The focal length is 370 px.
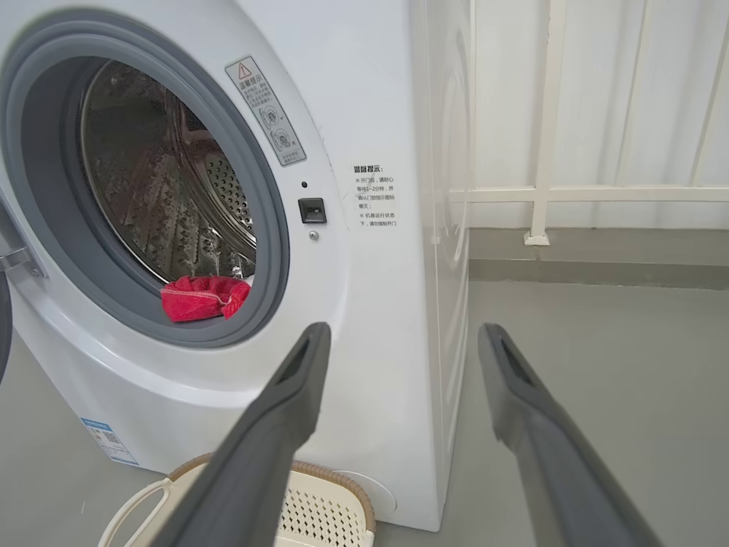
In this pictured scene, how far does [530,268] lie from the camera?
3.571 feet

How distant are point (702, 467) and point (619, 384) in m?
0.20

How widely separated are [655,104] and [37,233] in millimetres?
1391

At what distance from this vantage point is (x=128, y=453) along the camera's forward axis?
2.065 feet

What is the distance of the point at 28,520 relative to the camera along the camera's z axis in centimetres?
61.1

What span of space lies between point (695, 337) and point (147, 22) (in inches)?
42.60

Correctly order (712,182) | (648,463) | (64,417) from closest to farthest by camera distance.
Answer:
(648,463), (64,417), (712,182)

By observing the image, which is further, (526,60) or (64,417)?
(526,60)

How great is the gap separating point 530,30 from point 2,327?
4.357 ft

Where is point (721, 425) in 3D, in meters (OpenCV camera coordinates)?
(0.620, 0.261, 0.566)

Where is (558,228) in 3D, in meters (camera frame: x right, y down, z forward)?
(0.678, -0.159, 1.273)

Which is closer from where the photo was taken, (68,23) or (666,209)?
(68,23)

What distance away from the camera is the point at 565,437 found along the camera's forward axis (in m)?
0.06

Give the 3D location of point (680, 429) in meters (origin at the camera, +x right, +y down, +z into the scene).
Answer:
(0.545, 0.268, 0.572)

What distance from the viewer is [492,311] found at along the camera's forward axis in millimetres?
988

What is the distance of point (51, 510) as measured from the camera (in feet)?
2.04

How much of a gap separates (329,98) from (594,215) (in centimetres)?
124.9

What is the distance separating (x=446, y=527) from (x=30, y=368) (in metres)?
1.17

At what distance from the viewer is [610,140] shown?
1092 millimetres

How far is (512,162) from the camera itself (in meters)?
1.21

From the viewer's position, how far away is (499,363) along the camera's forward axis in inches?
3.46

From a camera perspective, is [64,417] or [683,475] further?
[64,417]

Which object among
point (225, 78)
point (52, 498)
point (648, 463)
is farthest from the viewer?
point (52, 498)
